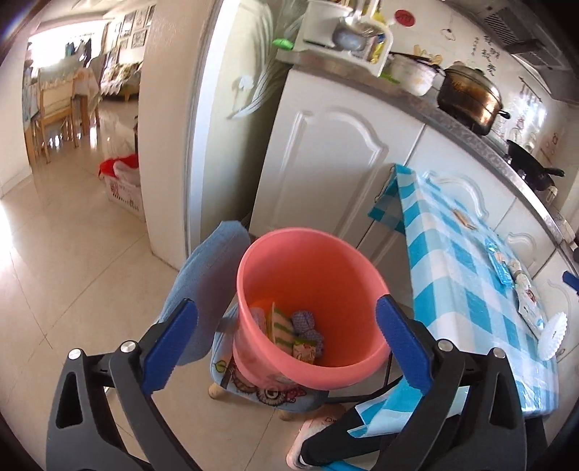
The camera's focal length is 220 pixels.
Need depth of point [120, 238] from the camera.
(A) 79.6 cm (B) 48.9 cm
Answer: A
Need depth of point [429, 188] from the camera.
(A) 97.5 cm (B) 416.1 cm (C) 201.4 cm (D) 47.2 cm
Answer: D
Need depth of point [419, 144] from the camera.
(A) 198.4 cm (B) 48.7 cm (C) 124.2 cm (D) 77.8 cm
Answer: B
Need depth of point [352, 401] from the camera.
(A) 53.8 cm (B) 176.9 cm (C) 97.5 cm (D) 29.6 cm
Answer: A
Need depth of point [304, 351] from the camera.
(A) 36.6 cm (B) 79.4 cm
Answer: A
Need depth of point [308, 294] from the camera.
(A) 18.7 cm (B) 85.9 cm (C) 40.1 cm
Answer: C
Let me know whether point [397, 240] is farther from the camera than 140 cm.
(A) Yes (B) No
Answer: B
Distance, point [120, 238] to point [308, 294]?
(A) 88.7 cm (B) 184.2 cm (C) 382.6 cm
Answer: A
